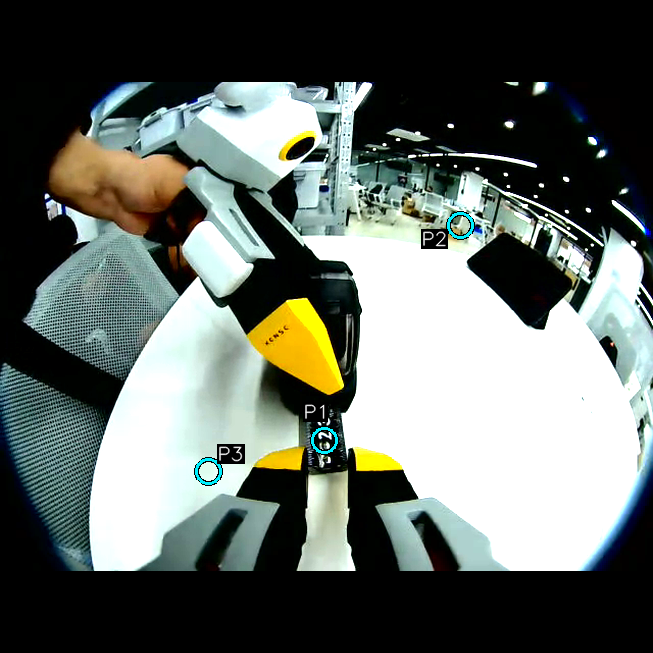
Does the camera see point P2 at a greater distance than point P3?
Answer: yes
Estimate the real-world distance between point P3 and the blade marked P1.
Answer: 8.6 cm
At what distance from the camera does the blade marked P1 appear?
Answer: 11.2 cm
